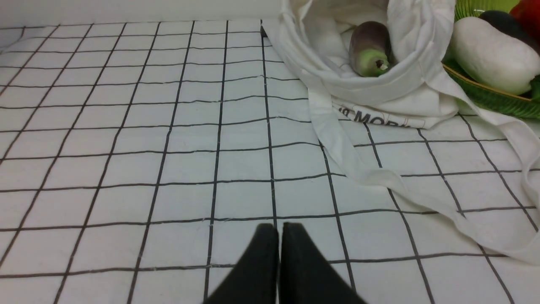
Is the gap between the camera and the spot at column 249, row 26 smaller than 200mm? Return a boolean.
false
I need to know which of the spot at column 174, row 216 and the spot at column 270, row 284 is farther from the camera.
I'd go with the spot at column 174, row 216.
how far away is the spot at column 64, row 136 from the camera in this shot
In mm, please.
That's 347mm.
